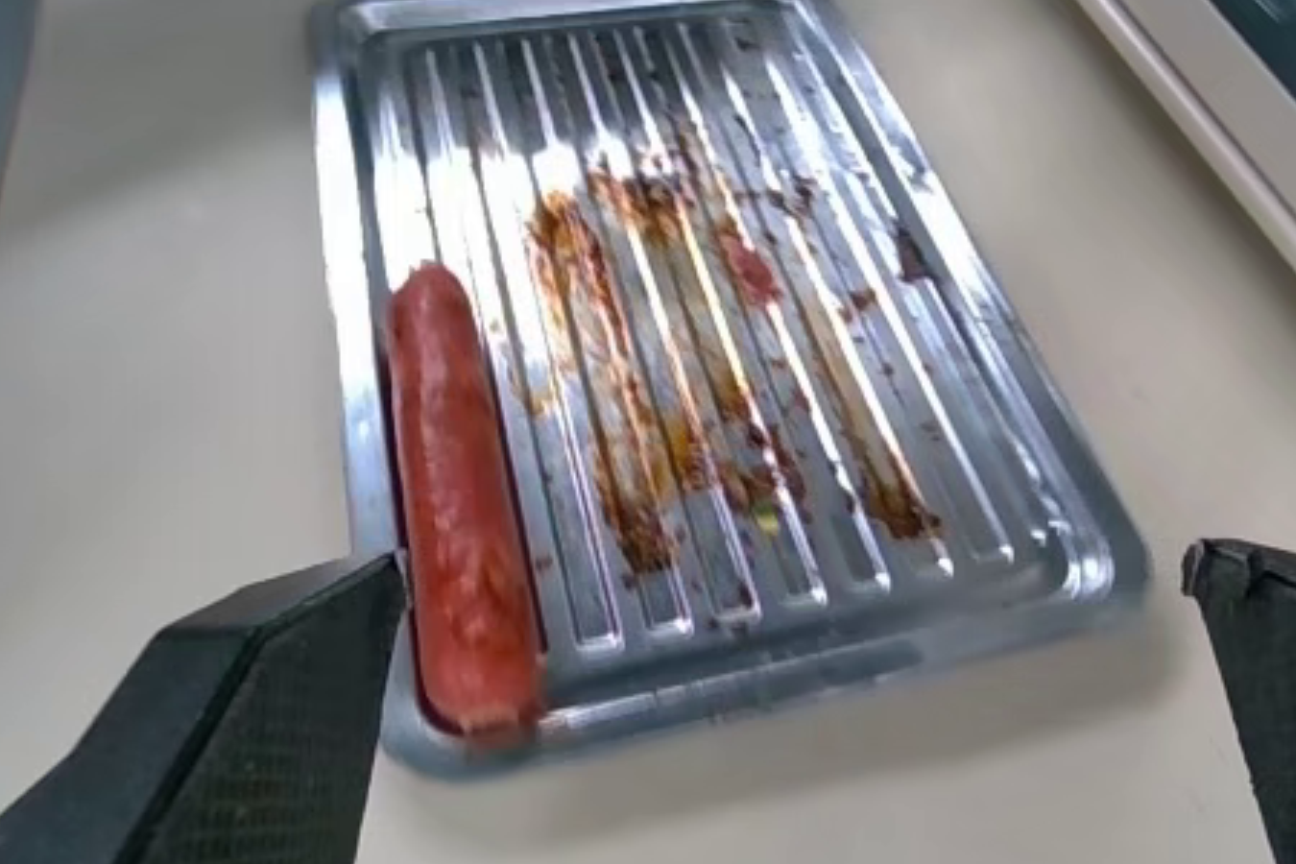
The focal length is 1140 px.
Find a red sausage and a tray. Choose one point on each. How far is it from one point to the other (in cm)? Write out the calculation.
Red sausage: at (473, 597), depth ≈ 19.5 cm
Tray: at (807, 476), depth ≈ 23.6 cm
Offset across the image ≈ 6.3 cm
Depth offset = 23.6 − 19.5 = 4.1 cm
Straight-line distance = √(offset across the image² + depth offset²) = √(6.3² + 4.1²) = 7.5 cm
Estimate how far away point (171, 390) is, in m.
0.235
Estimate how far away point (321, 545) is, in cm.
21.3
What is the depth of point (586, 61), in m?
0.311
